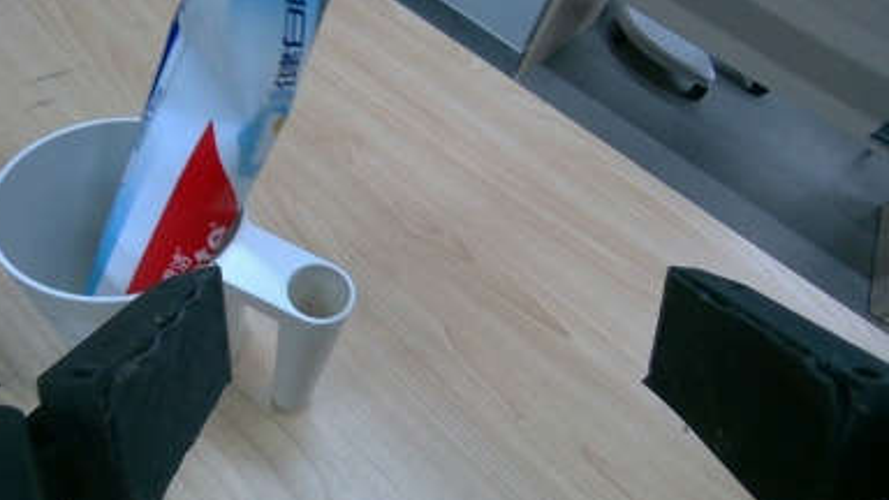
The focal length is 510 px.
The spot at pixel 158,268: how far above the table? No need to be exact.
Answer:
3 inches
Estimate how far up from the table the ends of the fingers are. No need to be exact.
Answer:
6 inches
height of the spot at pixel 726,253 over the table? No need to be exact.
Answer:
0 inches
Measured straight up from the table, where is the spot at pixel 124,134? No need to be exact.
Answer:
4 inches
